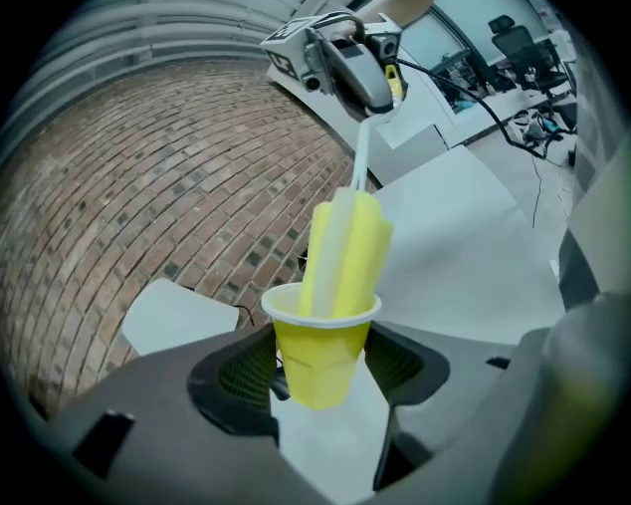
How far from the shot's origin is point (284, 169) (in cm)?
65.0

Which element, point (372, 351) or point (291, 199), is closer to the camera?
point (372, 351)

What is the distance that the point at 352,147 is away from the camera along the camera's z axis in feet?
3.331

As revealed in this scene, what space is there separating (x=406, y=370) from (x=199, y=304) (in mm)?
312

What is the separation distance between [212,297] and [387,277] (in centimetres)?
46.5

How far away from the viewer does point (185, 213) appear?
0.374 m

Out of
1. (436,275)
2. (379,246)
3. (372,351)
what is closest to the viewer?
(379,246)

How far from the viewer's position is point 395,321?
23.3 centimetres

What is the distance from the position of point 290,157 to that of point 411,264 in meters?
0.736

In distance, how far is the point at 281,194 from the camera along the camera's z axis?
0.606 meters

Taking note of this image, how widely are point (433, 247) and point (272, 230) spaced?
0.496 metres

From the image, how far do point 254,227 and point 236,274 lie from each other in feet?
0.570

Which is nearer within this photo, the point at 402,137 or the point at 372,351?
the point at 372,351

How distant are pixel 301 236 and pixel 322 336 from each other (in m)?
0.549

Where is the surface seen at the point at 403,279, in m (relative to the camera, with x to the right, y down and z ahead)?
(0.179, 0.055, 0.279)

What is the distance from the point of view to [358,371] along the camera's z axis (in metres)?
0.216

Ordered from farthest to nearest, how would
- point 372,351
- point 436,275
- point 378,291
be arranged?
point 378,291 → point 436,275 → point 372,351

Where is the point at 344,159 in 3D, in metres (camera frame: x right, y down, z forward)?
(0.222, -0.705, 1.024)

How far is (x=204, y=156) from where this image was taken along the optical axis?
0.437m

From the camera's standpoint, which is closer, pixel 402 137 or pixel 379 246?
pixel 379 246

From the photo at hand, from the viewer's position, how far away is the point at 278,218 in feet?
1.870

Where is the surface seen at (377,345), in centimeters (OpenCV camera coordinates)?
(4.2, 6.4, 9.0)

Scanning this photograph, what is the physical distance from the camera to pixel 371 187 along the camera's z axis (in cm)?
116.7
